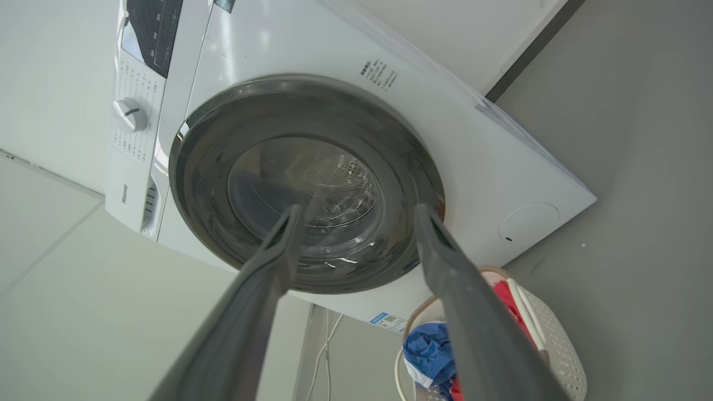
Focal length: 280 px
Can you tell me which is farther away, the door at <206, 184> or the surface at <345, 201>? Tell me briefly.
Looks like the surface at <345, 201>.
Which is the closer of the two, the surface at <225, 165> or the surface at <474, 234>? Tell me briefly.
The surface at <225, 165>.
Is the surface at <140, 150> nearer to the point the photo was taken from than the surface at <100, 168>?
Yes.
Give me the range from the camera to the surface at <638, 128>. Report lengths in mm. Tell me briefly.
Looks like 517 mm.
